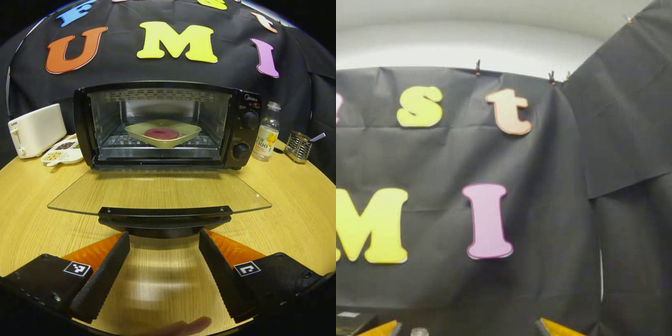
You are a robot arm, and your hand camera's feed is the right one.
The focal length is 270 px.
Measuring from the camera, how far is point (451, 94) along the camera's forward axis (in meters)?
1.156

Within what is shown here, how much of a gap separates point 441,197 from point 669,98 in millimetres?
888

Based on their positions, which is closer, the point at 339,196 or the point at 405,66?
the point at 339,196

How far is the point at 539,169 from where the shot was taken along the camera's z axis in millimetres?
1075

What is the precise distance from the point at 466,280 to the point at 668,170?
774 mm

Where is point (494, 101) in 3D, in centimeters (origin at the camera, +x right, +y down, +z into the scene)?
(-3.6, -34.9, 118.1)

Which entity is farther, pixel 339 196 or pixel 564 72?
pixel 564 72

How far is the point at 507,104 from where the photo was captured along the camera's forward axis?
1.192 meters

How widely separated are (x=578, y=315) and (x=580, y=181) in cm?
60.9

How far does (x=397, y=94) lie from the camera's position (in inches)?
42.32

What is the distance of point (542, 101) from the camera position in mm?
1256

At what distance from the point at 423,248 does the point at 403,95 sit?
29.35 inches

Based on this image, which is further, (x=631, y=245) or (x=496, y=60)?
(x=496, y=60)

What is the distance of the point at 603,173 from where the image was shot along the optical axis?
1003 millimetres

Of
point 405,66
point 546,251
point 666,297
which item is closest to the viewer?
point 666,297

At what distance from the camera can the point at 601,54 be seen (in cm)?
107.0

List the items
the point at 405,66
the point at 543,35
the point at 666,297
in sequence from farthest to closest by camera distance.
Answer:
the point at 543,35 → the point at 405,66 → the point at 666,297

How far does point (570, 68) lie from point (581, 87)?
1.681 ft

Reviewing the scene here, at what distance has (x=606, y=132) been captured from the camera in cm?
101.0

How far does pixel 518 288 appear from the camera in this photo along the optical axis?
84.5 centimetres

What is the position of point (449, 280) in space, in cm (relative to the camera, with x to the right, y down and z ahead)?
(-17.5, 41.6, 78.6)

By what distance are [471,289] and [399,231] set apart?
33.7 centimetres

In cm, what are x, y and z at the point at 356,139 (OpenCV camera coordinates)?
(-56.3, -15.0, 92.1)
